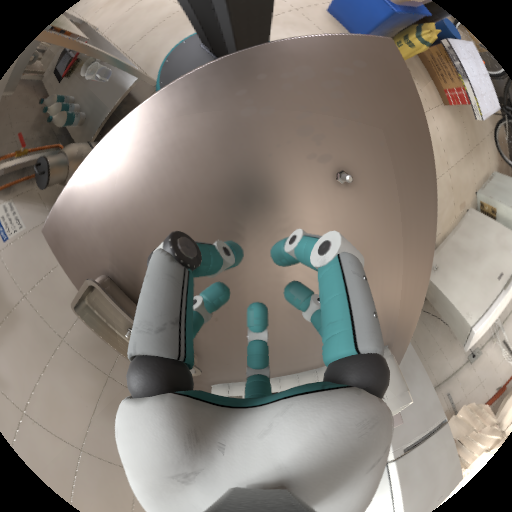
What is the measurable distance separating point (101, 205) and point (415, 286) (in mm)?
523

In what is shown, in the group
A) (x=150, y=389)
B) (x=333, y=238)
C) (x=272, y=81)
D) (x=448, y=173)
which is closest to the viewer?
(x=150, y=389)

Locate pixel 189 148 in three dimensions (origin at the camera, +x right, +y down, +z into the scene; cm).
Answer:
(-6.8, -11.1, 16.2)

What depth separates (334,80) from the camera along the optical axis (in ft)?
0.40

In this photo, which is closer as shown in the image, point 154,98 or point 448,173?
point 154,98

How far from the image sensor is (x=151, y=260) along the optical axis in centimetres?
6.3

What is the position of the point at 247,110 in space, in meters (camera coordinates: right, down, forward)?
(-0.008, -0.142, 0.144)

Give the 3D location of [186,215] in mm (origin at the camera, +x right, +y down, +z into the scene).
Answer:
(-79, -46, 198)

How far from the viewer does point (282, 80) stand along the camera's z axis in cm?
12.6

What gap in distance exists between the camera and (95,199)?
0.18 metres

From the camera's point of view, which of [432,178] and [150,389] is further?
[432,178]

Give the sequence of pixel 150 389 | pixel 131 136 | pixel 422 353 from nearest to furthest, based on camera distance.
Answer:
pixel 150 389
pixel 131 136
pixel 422 353

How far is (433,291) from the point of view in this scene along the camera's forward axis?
1.07 metres

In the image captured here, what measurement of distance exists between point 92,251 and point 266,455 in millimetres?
336

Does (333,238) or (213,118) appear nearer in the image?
(333,238)

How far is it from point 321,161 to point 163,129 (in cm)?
17.1

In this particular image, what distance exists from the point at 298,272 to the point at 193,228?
0.460 feet

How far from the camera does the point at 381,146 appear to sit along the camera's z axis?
15.3 centimetres

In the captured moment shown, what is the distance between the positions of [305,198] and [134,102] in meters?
1.27

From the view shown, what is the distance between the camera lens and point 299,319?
11.00 inches

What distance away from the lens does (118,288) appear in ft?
0.81

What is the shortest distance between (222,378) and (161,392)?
18.22 inches

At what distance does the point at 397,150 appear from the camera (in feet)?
0.50
